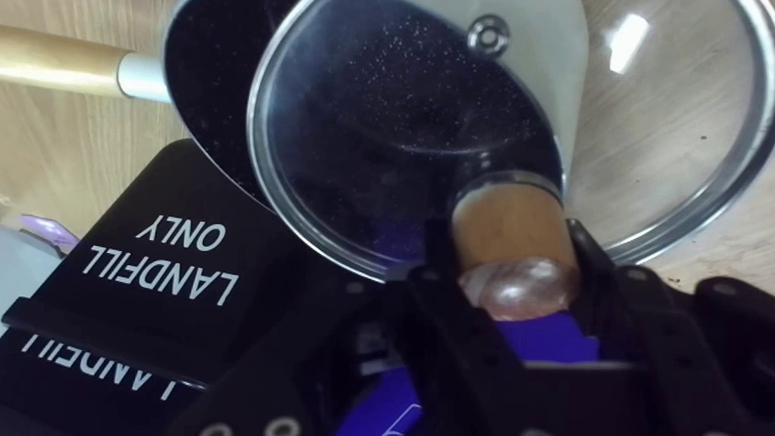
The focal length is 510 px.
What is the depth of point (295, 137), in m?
0.177
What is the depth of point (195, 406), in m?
0.083
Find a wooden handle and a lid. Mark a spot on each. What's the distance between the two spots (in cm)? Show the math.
Wooden handle: pixel (21, 56), depth ≈ 23.0 cm
Lid: pixel (440, 51), depth ≈ 15.5 cm
Difference across the image ≈ 18.7 cm
Depth difference = 23.0 - 15.5 = 7.5 cm
Total distance = √(difference across the image² + depth difference²) = √(18.7² + 7.5²) = 20.1 cm
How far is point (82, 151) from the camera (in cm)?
48.7
